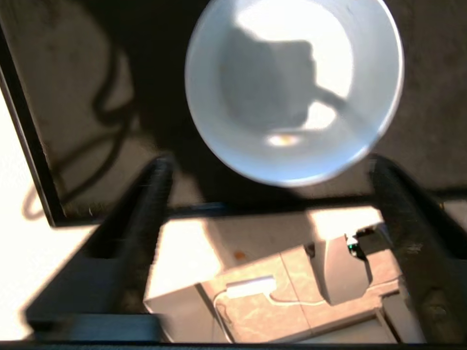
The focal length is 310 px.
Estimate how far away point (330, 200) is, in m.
0.26
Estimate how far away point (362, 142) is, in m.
0.19
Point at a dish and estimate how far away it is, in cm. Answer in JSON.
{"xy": [294, 90], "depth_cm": 22.2}
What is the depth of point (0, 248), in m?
0.26
